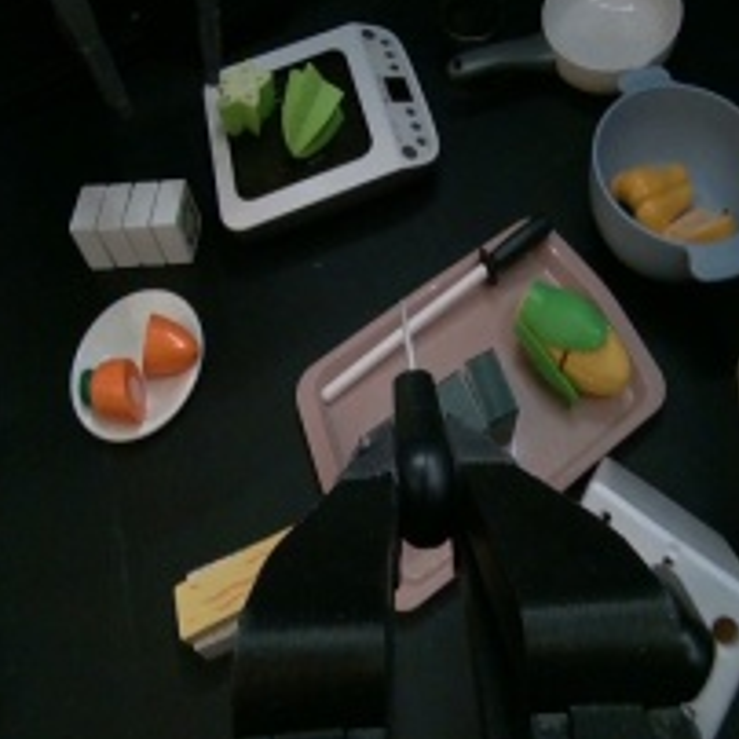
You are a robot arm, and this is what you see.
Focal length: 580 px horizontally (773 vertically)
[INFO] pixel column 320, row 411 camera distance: 421 millimeters
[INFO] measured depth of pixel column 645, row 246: 393 millimeters
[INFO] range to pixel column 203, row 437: 445 millimeters
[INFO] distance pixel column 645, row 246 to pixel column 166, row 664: 386 millimeters
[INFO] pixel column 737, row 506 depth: 362 millimeters
